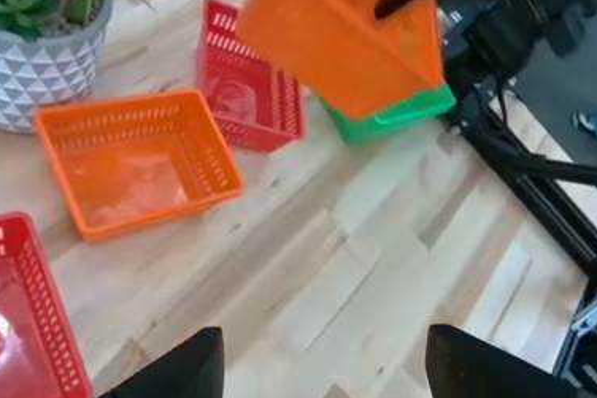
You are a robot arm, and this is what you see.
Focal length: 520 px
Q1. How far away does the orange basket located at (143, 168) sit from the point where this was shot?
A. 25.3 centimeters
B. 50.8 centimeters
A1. B.

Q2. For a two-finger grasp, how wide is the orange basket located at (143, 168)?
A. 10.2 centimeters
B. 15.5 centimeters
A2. B.

